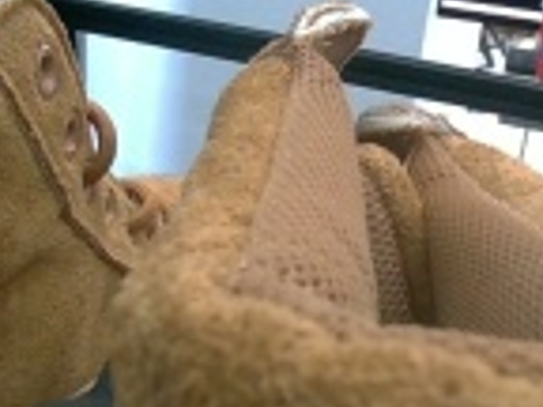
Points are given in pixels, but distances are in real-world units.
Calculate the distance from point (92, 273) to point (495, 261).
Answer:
Around 11.4 cm, point to point.
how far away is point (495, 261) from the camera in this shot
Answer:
Approximately 8.7 cm.
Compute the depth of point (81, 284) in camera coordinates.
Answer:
About 17.7 cm.
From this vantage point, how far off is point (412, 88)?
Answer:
Maybe 95.3 cm.
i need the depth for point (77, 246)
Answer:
Roughly 17.2 cm from the viewpoint.
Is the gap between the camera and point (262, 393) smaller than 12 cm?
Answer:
Yes.
